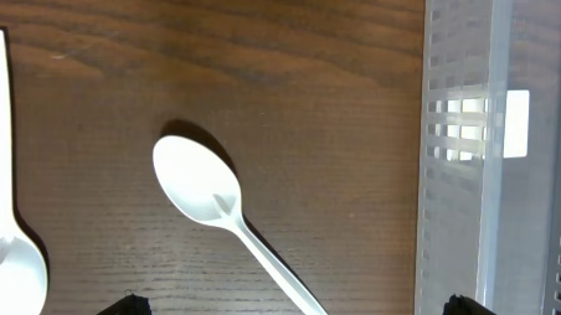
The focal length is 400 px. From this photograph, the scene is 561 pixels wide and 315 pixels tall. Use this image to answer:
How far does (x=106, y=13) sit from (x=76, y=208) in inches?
4.45

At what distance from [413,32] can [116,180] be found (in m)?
0.204

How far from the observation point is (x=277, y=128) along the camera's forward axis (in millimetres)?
250

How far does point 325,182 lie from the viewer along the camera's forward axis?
0.258m

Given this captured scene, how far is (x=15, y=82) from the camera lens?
22.6cm

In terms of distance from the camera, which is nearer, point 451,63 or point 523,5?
point 451,63

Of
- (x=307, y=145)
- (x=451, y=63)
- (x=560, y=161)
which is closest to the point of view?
(x=451, y=63)

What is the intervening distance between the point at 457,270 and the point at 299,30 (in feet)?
0.551

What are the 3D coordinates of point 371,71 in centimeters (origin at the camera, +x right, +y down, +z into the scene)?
(5.8, -5.4, 25.5)

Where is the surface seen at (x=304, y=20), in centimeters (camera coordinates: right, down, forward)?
(1.5, -8.2, 24.6)

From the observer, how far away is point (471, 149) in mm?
205

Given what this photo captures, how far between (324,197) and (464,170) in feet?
0.285

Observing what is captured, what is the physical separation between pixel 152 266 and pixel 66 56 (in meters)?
0.130

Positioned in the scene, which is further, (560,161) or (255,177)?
(560,161)

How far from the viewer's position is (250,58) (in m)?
0.243

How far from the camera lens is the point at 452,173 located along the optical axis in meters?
0.226

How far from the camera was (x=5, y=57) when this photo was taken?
0.222 meters

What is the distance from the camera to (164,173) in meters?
0.233

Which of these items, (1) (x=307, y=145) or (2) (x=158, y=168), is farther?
(1) (x=307, y=145)

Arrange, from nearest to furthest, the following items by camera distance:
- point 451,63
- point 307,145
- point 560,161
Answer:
1. point 451,63
2. point 307,145
3. point 560,161

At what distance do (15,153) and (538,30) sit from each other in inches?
13.16

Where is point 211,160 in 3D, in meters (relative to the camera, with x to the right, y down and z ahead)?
(-0.040, 0.002, 0.236)

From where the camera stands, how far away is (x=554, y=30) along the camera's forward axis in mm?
268
